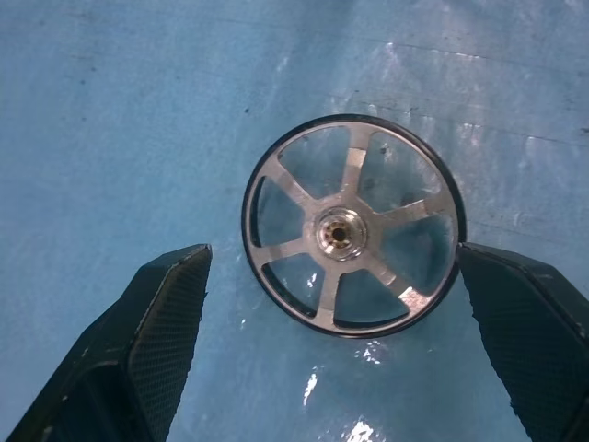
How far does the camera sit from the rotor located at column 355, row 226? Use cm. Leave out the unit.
13

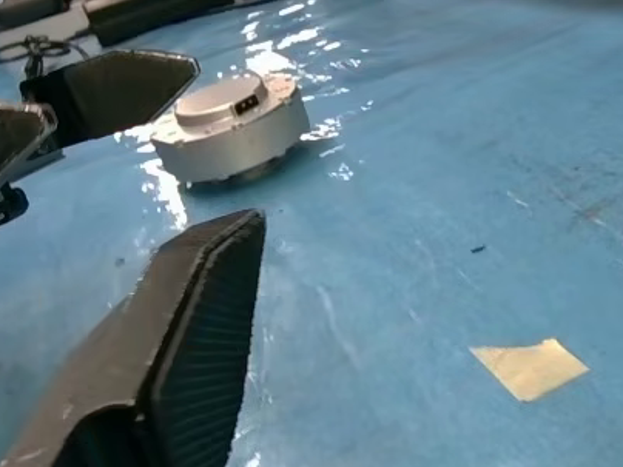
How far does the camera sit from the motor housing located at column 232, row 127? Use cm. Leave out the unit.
32

